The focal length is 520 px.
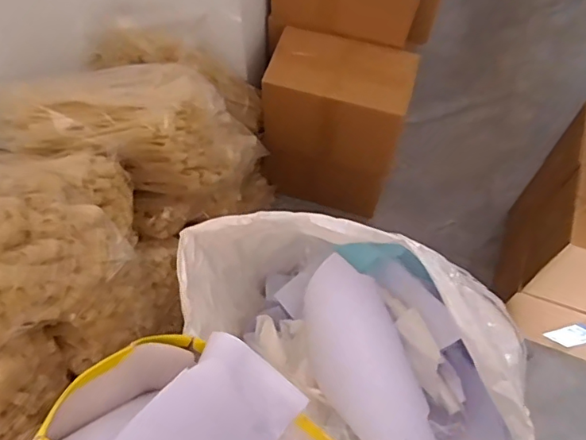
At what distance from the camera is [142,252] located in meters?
0.95

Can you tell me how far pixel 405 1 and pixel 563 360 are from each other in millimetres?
967

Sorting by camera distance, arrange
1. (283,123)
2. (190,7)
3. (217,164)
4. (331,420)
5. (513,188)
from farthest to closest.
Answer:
(513,188) → (283,123) → (190,7) → (217,164) → (331,420)

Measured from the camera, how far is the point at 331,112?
1.20m

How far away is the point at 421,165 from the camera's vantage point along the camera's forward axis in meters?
1.73

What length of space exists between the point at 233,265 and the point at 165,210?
10.41 inches

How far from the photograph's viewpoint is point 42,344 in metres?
0.75

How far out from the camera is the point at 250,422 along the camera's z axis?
1.673 feet

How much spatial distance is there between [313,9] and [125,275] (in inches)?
30.85

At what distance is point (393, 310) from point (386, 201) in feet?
2.66

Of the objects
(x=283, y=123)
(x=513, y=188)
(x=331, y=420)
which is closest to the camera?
(x=331, y=420)

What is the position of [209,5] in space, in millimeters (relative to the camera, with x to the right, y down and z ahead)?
(-180, -461, 1124)

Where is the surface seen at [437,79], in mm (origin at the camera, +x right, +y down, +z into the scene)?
(477, -464, 1719)

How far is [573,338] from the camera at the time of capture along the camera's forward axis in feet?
4.07

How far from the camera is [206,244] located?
2.266ft

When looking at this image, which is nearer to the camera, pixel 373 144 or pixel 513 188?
pixel 373 144

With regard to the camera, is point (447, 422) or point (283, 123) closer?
point (447, 422)

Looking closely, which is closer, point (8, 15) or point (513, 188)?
point (8, 15)

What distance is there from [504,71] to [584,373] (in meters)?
0.93

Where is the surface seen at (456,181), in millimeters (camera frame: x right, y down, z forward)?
(547, -128, 1741)

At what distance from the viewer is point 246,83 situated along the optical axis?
50.36 inches

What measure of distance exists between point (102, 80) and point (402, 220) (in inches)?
34.36

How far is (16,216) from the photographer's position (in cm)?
64.9
